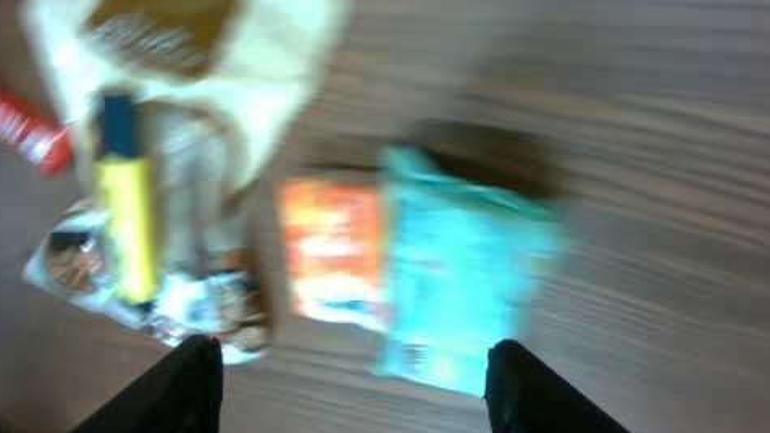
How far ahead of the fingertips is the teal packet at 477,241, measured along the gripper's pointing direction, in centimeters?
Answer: 11.7 cm
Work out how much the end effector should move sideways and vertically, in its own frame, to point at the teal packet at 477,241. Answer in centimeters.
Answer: right 4.9 cm, down 4.7 cm
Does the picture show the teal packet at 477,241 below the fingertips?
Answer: no
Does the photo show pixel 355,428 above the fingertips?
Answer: no
